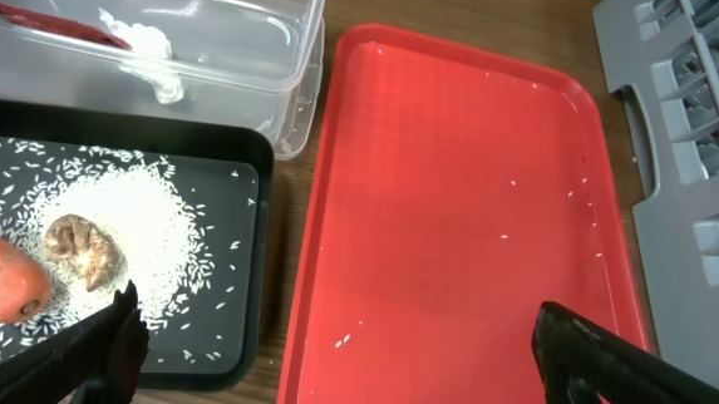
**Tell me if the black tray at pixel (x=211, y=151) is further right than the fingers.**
nope

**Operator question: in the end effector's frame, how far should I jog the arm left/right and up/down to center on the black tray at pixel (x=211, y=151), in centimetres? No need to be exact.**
Move 10 cm to the left and 5 cm down.

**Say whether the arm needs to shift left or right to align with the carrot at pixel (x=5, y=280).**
Easy: left.

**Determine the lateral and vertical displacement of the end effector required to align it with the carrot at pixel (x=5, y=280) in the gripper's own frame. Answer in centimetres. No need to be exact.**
To line the gripper up with the carrot at pixel (x=5, y=280) in its own frame, it should move 20 cm to the left and 9 cm down.

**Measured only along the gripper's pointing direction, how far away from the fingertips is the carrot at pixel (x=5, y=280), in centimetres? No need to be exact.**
It's 12 cm.

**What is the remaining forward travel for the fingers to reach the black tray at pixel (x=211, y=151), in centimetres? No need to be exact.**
Roughly 24 cm.

